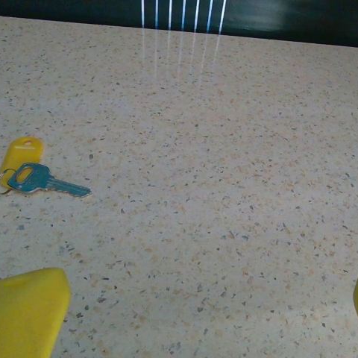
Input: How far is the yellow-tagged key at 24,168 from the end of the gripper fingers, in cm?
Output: 17.4
